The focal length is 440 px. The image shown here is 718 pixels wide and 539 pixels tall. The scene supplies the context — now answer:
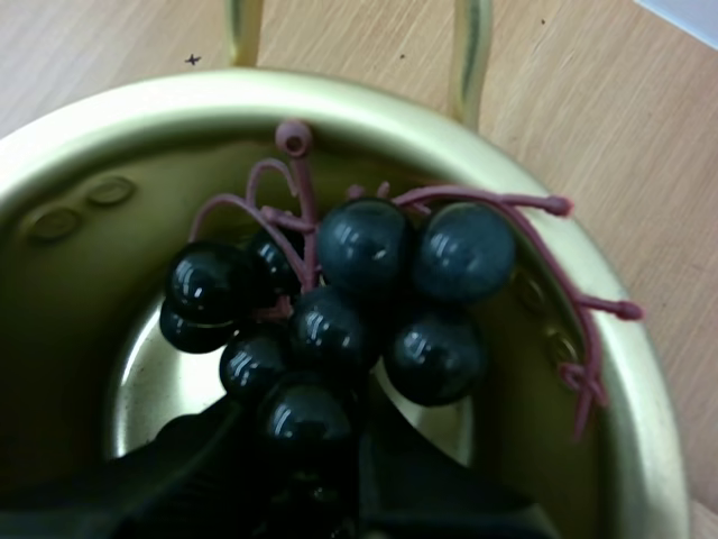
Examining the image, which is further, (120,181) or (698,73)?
(698,73)

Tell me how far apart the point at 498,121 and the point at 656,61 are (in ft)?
0.212

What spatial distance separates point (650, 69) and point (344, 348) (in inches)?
6.40

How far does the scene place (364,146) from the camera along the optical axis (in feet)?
0.285

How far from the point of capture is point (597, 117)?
0.159 m

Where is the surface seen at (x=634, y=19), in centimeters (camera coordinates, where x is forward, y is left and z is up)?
(16.4, -10.4, 9.7)

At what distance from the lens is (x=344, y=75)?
164mm

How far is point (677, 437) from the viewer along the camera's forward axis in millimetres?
74

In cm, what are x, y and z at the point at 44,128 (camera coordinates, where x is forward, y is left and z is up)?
(8.5, 6.2, 2.9)

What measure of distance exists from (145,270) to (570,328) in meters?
0.115

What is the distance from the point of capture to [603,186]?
15.6cm

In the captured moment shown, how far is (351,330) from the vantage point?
86 mm

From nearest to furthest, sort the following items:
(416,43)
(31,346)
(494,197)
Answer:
1. (494,197)
2. (31,346)
3. (416,43)

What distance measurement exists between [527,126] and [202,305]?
131 mm

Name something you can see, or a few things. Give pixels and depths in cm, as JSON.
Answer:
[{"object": "pot", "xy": [338, 94], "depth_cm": 8.3}]

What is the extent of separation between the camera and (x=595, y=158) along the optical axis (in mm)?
157

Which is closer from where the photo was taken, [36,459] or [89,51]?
[36,459]

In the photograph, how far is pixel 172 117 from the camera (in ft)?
0.282
